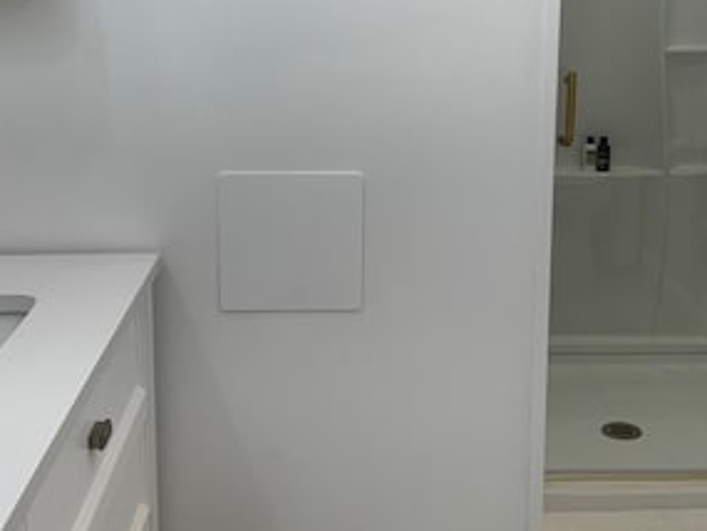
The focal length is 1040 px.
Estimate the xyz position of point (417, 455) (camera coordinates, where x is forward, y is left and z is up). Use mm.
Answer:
(1905, -117, -334)

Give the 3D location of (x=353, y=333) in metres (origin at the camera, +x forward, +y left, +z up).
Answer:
(1.84, 0.00, -0.12)

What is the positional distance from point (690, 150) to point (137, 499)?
2.21 meters

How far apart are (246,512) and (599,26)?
196cm

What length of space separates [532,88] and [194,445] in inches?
33.8

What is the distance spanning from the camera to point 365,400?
188cm

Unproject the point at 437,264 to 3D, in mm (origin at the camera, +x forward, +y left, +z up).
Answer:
(1801, -146, 4)

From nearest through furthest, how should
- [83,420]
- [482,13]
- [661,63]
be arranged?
[83,420]
[482,13]
[661,63]

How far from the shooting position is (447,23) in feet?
5.52

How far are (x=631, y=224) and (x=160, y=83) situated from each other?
81.5 inches

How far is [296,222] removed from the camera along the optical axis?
178 cm

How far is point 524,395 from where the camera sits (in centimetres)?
187

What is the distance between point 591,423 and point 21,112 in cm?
204

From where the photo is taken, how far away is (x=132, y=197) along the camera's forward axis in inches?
69.6

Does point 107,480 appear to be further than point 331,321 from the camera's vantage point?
No

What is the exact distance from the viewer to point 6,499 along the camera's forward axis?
39.3 inches

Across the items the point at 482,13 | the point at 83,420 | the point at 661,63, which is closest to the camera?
the point at 83,420

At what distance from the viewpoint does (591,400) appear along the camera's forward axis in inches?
129

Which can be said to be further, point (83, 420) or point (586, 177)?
point (586, 177)

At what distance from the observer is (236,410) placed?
188cm

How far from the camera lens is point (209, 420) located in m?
1.89

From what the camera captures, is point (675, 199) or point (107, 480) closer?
point (107, 480)

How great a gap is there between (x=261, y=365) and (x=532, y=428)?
1.61ft
